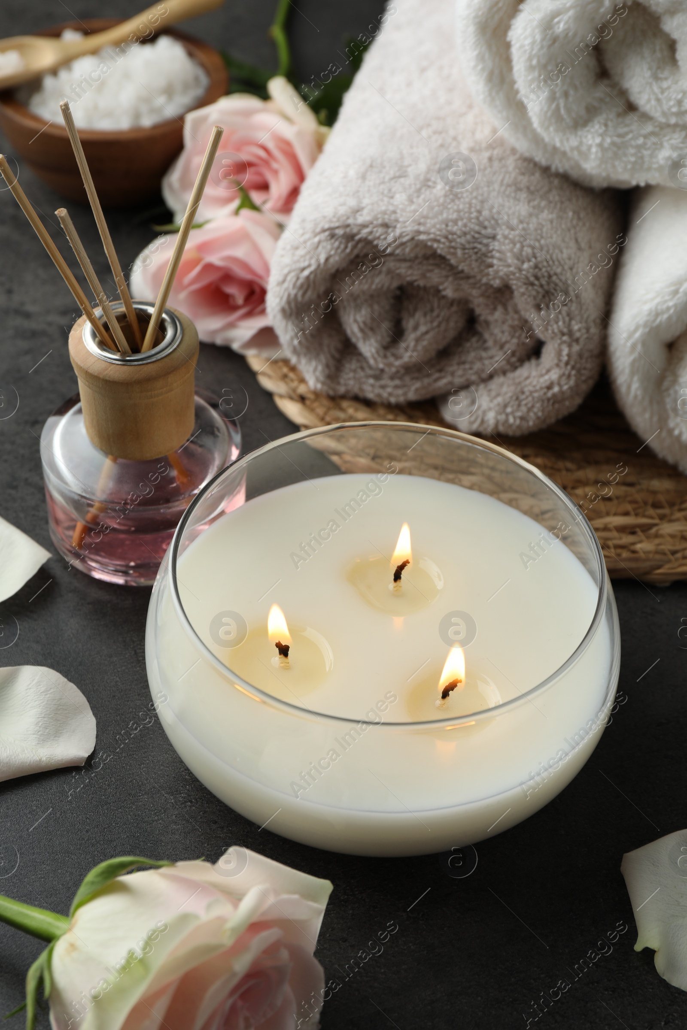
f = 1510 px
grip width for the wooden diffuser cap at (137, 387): 0.037 meters
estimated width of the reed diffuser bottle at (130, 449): 0.073 meters
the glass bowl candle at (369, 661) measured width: 0.142 meters
